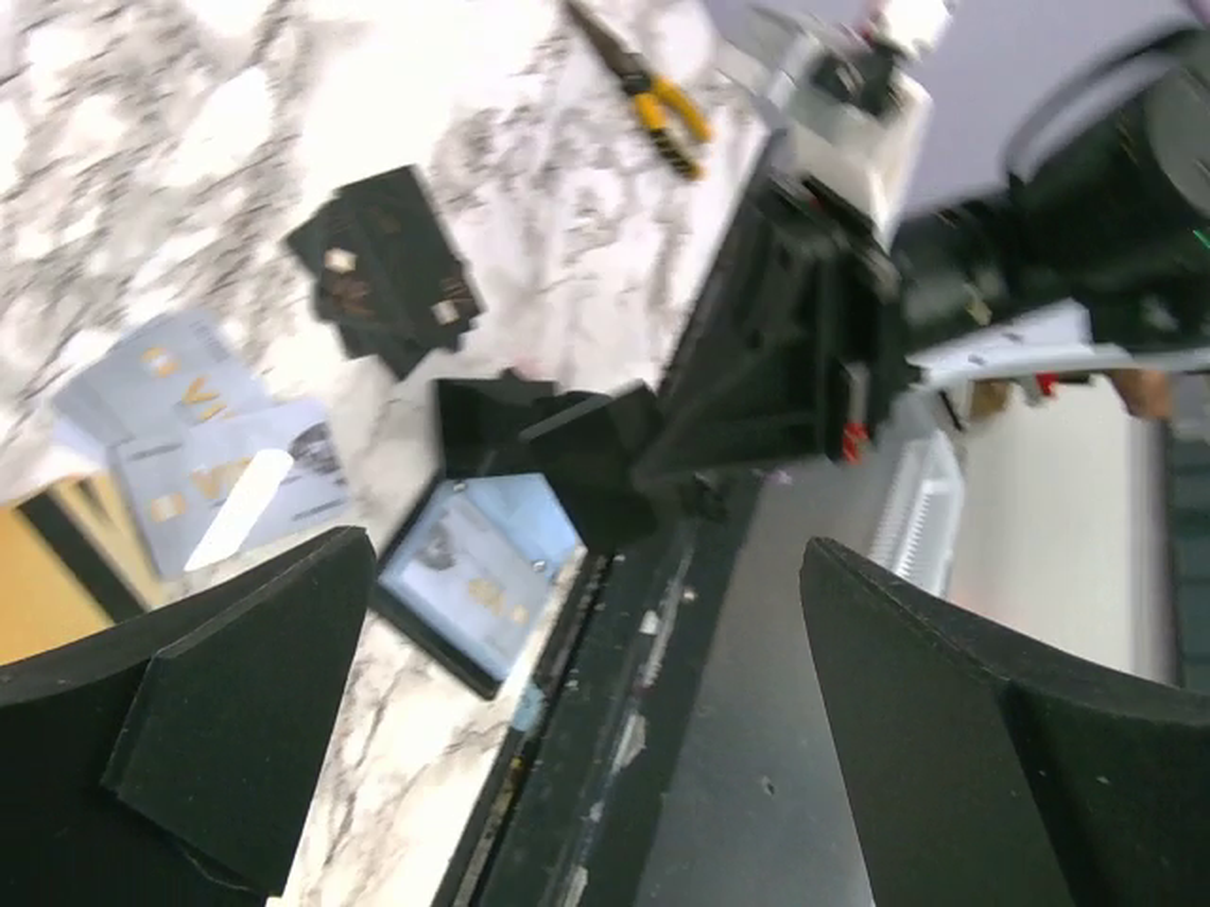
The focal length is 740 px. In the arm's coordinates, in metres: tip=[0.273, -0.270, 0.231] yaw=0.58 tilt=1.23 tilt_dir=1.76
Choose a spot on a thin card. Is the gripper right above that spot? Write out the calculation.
Thin card: at (178, 477)
Spot straight below the gripper: (193, 577)
Gap right in the picture ≈ -0.012 m
Gap up in the picture ≈ 0.039 m
Picture right, in the arm's axes = (cos(yaw), sin(yaw)) = (cos(0.58), sin(0.58)) = (0.836, 0.548)
Picture up, in the arm's axes = (-sin(yaw), cos(yaw)) = (-0.548, 0.836)
Move = gap right × picture right + gap up × picture up = -0.012 × (0.836, 0.548) + 0.039 × (-0.548, 0.836) = (-0.031, 0.026) m
Goal = tip + move = (0.273, -0.270) + (-0.031, 0.026) = (0.242, -0.244) m
Distance to move = √((-0.031)² + 0.026²) = 0.040 m
Lined up (within 0.02 m)? 0.040 ≥ 0.02, so no
